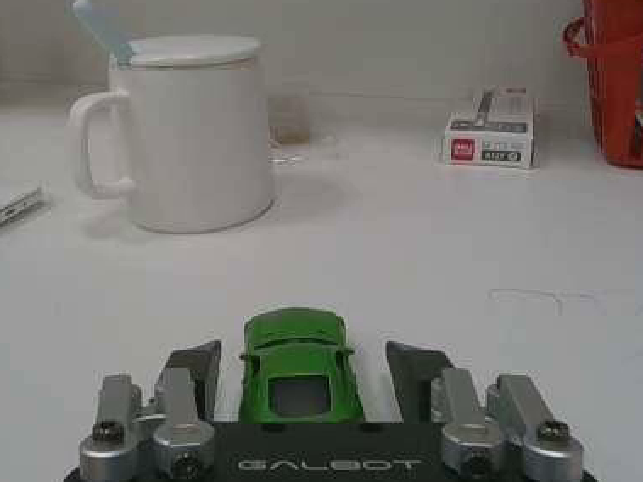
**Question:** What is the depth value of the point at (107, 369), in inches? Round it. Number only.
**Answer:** 10

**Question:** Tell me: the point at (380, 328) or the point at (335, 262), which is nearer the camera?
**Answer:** point at (380, 328)

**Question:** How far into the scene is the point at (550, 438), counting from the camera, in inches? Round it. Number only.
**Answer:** 5

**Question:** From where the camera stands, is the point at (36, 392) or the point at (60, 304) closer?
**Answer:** point at (36, 392)

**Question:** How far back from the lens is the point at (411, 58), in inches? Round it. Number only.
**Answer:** 24

